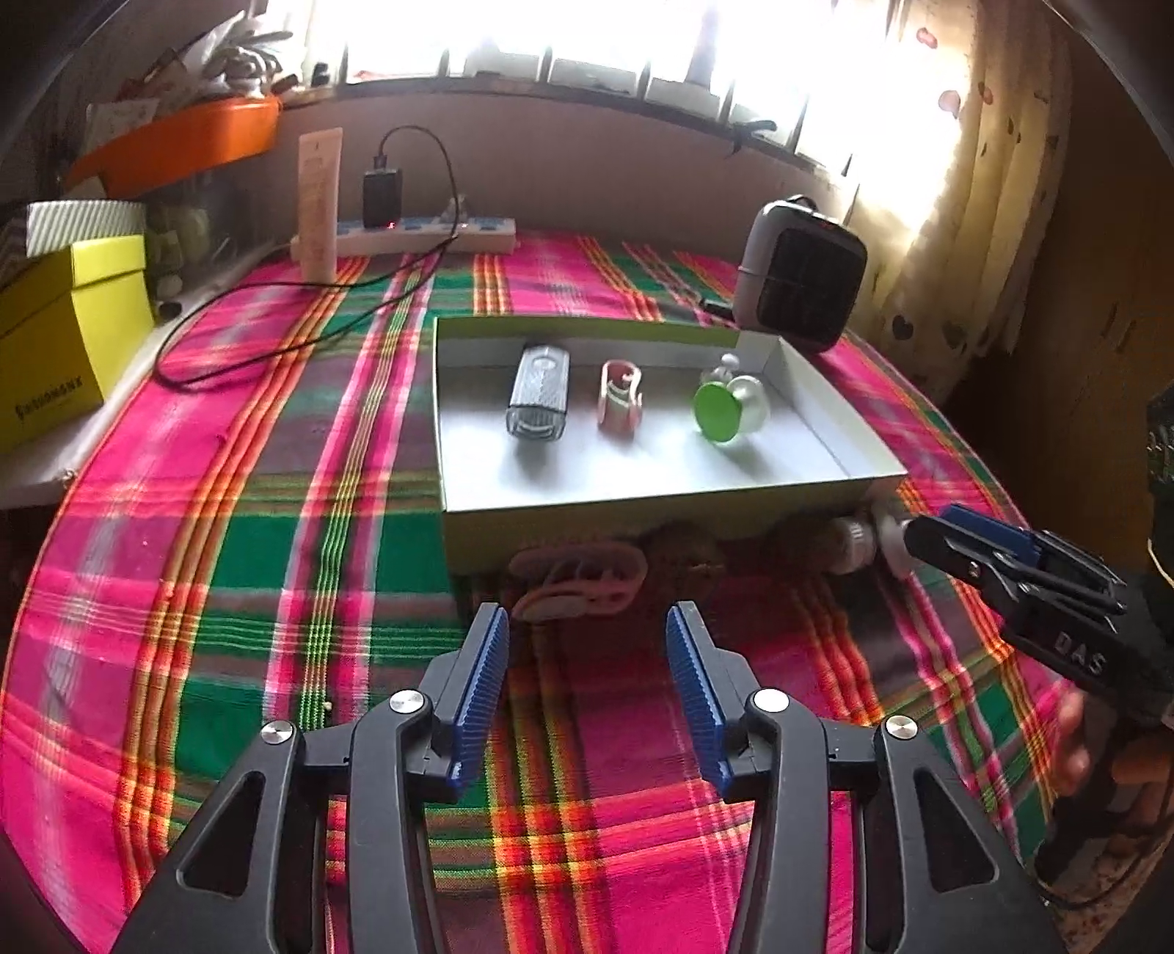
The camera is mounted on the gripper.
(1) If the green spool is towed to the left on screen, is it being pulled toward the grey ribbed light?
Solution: Yes
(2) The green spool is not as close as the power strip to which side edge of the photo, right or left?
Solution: Left
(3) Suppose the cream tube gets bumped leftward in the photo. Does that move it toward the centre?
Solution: No
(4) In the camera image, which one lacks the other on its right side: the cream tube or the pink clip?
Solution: The pink clip
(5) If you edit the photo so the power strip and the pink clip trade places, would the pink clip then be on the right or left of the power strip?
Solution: Left
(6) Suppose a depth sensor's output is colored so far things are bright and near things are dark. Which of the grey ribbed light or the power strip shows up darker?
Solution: The grey ribbed light
